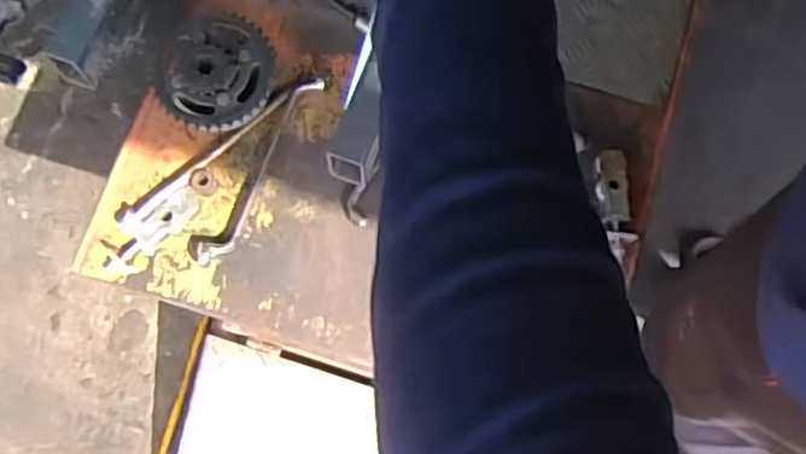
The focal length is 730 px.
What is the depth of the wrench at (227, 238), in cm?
83.6
